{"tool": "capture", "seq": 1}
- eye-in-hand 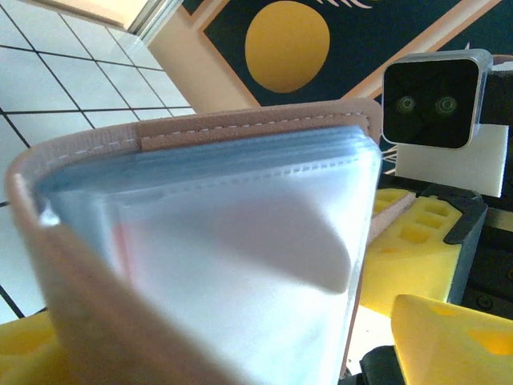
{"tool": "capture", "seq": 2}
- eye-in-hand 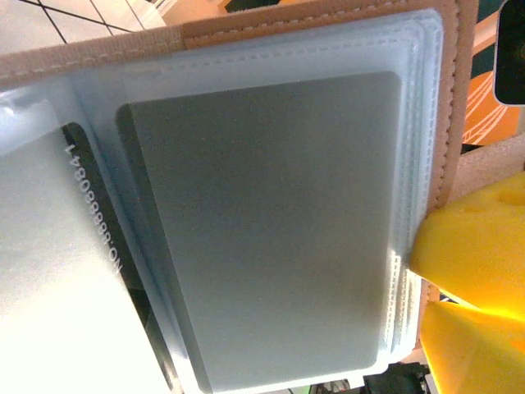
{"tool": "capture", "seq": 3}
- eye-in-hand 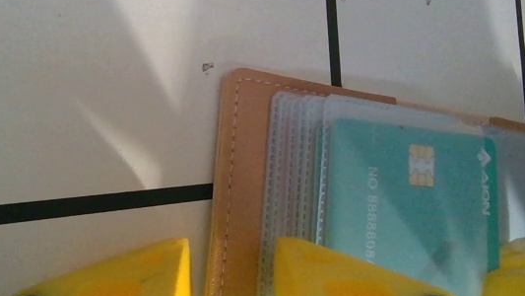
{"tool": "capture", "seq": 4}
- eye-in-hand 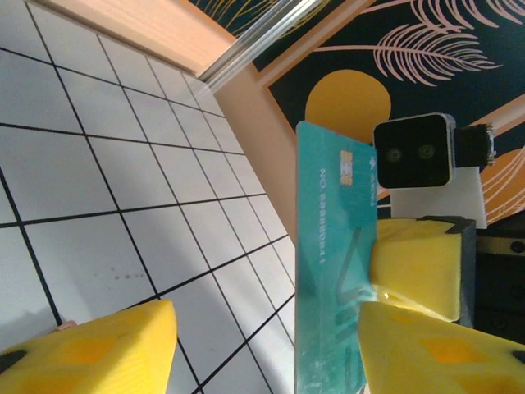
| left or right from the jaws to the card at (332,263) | right |
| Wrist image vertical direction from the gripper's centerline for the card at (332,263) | up |
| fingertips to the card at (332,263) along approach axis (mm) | 10 |
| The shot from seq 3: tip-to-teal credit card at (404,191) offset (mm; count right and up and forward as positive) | 46, 8, 15 |
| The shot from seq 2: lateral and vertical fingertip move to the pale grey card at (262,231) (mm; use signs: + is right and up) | -1, 28 |
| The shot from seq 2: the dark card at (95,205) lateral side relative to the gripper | left |
